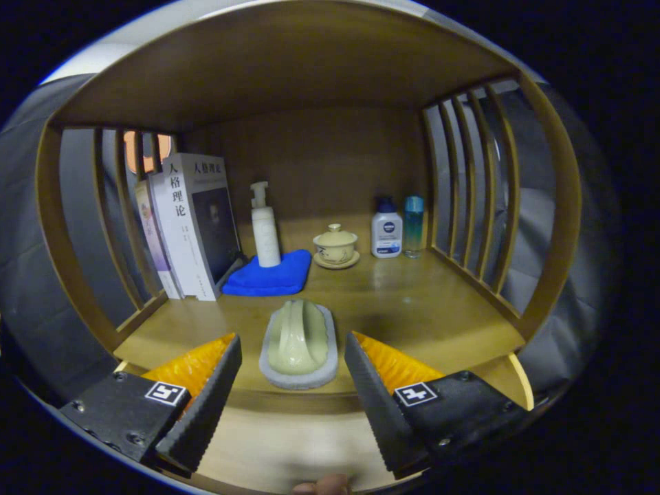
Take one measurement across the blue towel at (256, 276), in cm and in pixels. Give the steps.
Actual size: about 14.2 cm
Endpoints: (226, 281), (308, 270)
Size in the image = sqrt((308 - 226)^2 + (281 - 270)^2) = 83 px
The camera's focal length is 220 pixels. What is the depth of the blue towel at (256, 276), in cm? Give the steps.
Depth = focal length * actual size / size in the image = 220 * 14.2 / 83 = 37.6 cm
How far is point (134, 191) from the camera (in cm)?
27.3
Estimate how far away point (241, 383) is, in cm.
17.4
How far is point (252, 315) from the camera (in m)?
0.294
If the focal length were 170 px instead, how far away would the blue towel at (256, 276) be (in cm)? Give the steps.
Depth = focal length * actual size / size in the image = 170 * 14.2 / 83 = 29.1 cm
